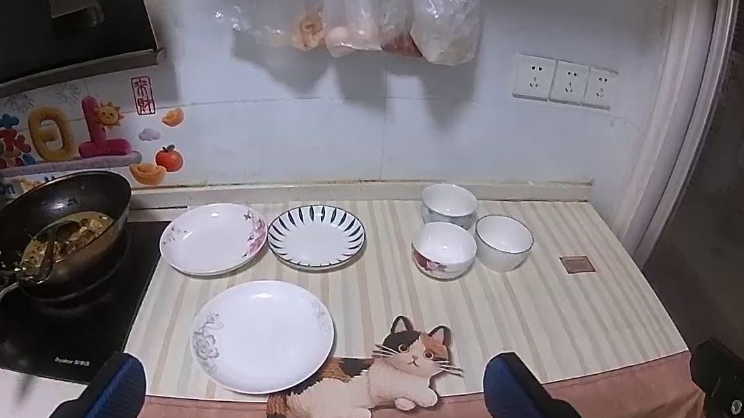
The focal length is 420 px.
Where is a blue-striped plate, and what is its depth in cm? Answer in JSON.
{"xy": [317, 236], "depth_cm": 78.4}
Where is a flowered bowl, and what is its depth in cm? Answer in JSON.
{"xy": [443, 249], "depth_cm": 69.6}
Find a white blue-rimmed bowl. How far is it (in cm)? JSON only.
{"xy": [504, 243], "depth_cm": 71.6}
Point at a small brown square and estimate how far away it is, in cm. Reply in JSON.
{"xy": [578, 264], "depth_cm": 70.0}
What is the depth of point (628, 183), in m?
0.742
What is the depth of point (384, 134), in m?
0.790
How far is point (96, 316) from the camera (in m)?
0.623
